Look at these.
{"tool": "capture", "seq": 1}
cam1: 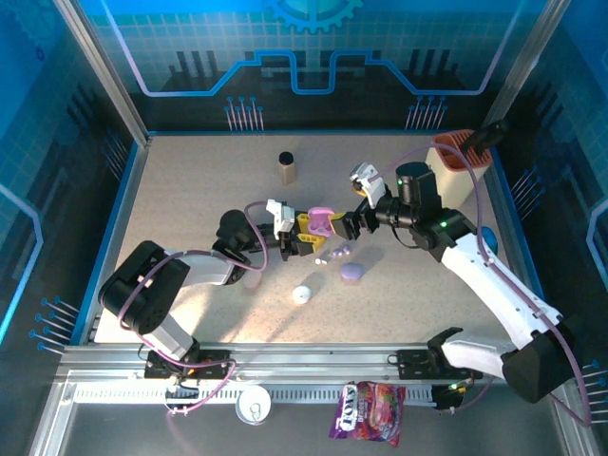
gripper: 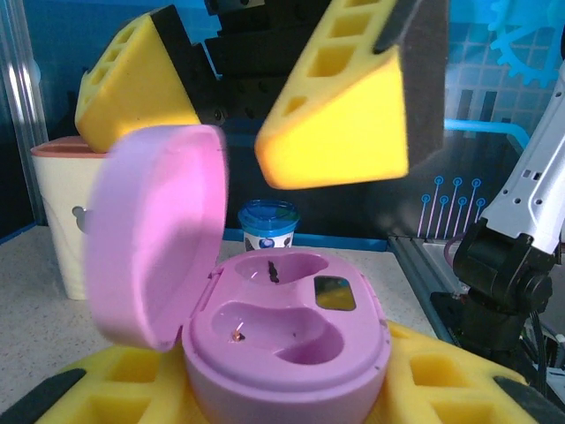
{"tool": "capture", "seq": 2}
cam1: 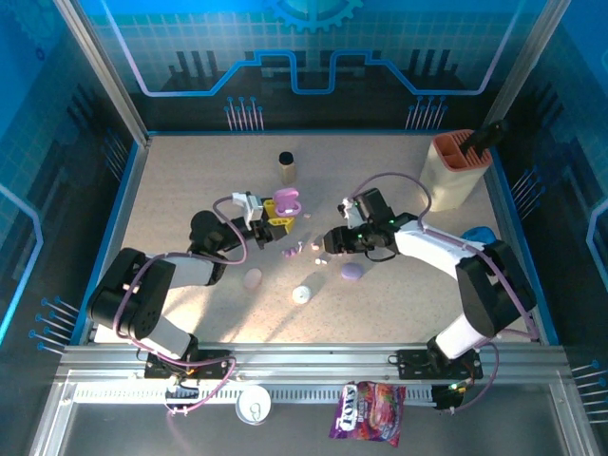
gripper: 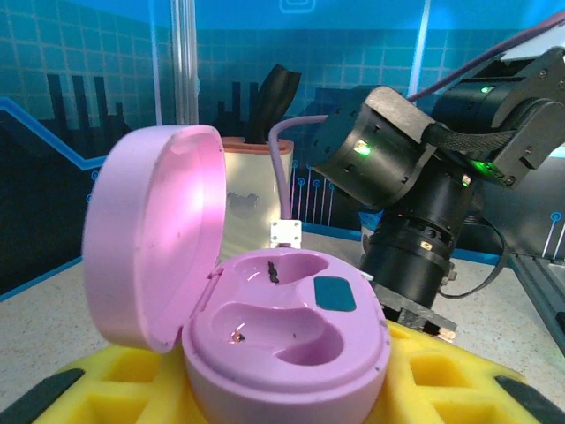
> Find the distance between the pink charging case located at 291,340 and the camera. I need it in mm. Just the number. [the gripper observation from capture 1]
67
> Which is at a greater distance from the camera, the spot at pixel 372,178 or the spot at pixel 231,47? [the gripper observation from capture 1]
spot at pixel 231,47
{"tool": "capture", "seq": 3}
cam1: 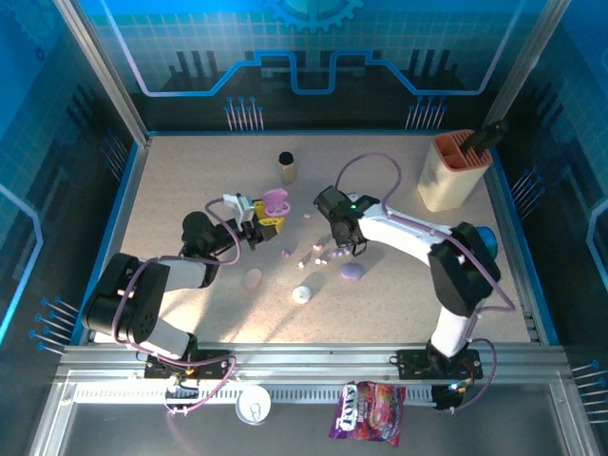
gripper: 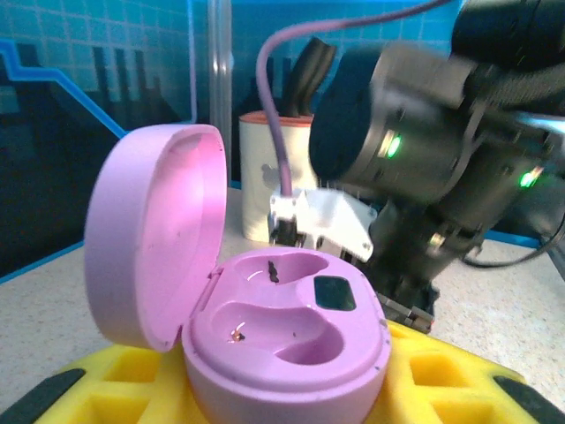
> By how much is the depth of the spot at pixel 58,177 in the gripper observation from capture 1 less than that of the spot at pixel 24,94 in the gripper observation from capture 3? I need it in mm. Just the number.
68
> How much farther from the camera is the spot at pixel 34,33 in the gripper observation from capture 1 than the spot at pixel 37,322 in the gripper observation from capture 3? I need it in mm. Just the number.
242
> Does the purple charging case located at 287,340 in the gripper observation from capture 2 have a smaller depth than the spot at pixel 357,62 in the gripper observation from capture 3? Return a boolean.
True
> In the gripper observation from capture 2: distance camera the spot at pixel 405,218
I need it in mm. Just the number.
238
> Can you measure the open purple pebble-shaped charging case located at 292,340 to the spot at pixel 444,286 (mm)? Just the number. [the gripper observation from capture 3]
483
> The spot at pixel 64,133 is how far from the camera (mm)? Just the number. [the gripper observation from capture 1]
686
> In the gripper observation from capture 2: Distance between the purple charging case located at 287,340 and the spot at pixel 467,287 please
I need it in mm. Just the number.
572
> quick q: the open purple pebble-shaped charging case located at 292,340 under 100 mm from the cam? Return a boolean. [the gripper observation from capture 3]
True
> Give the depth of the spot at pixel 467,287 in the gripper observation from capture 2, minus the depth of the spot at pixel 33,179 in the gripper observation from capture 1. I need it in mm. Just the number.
-147
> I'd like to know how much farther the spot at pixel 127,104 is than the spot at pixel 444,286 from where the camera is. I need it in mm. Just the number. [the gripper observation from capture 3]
138
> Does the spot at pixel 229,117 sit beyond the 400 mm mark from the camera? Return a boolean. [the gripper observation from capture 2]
True
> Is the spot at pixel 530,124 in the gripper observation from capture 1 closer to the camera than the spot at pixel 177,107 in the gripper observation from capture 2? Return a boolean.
True
